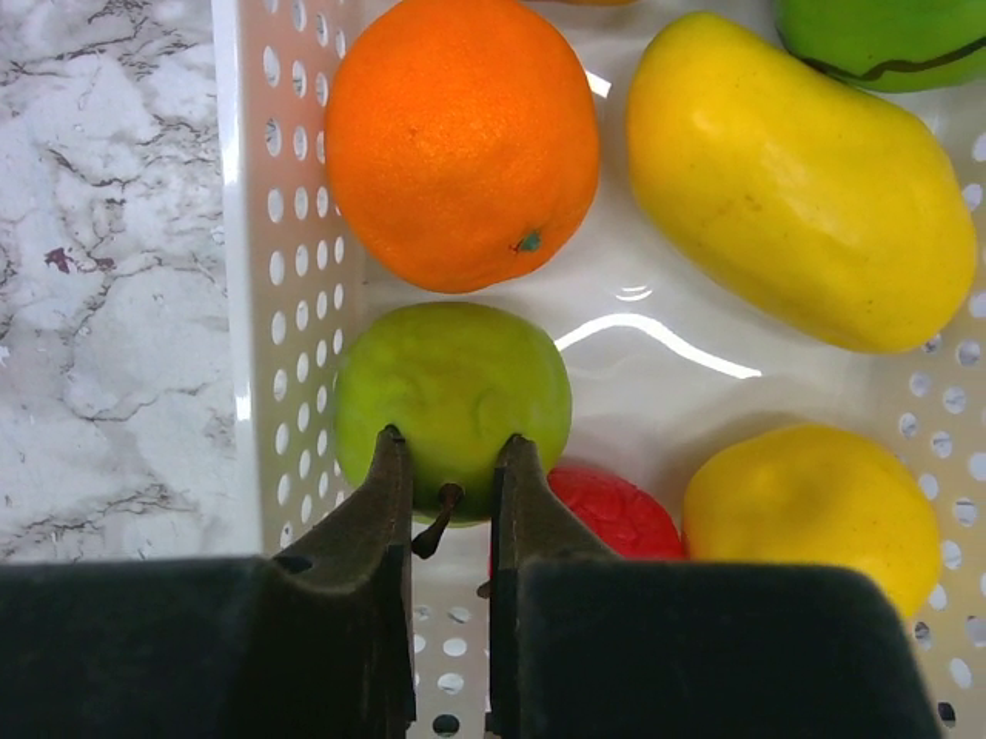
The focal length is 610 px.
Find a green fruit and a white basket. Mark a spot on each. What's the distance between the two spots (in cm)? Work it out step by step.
Green fruit: at (464, 376), depth ≈ 15.9 cm
White basket: at (680, 370), depth ≈ 22.0 cm
Offset in the image plane ≈ 7.5 cm
Depth offset = 22.0 - 15.9 = 6.1 cm
Straight-line distance = √(offset in the image plane² + depth offset²) = √(7.5² + 6.1²) = 9.7 cm
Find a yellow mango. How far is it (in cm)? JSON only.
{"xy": [803, 188], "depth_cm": 15.0}
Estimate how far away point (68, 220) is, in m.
0.213
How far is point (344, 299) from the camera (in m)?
0.199
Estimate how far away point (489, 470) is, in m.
0.146
